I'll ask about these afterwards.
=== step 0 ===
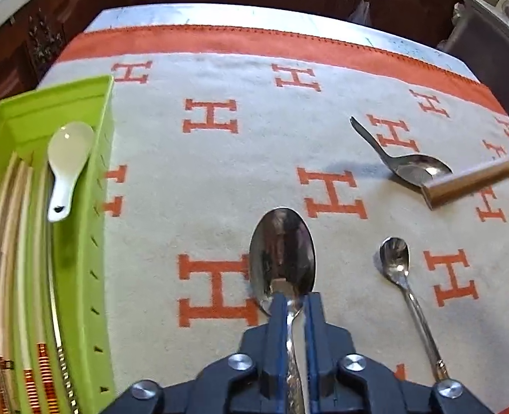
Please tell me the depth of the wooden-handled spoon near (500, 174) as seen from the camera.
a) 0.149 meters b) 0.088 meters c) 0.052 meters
b) 0.088 meters
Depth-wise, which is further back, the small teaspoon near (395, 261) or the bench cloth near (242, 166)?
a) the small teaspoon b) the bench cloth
b) the bench cloth
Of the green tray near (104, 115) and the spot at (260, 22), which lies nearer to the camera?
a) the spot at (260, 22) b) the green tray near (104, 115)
b) the green tray near (104, 115)
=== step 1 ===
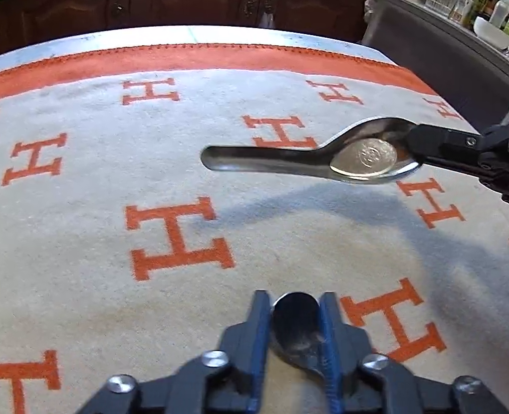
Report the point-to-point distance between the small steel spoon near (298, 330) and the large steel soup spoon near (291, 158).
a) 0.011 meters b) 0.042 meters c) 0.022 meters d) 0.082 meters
d) 0.082 meters
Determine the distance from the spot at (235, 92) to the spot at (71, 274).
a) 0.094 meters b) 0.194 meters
b) 0.194 meters
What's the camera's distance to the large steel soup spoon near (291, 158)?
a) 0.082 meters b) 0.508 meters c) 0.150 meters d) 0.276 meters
c) 0.150 meters
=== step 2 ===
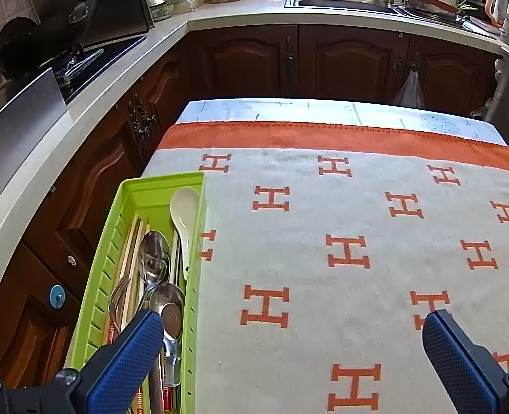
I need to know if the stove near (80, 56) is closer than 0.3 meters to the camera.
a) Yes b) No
b) No
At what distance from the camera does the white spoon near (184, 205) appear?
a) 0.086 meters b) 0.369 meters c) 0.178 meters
b) 0.369 meters
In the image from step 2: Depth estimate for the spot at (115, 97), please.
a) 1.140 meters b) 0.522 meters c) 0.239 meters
b) 0.522 meters
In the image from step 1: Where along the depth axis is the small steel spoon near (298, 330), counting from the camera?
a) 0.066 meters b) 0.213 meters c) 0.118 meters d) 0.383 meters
c) 0.118 meters
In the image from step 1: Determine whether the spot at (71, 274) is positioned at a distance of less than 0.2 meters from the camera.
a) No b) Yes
b) Yes
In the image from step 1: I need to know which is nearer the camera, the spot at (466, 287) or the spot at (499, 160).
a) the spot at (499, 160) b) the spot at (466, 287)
a) the spot at (499, 160)
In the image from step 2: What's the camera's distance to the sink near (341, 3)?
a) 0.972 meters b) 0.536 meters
a) 0.972 meters
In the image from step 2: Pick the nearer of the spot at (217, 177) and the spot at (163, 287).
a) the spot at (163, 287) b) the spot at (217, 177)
a) the spot at (163, 287)
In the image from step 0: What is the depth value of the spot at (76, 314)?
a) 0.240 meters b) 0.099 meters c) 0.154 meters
c) 0.154 meters
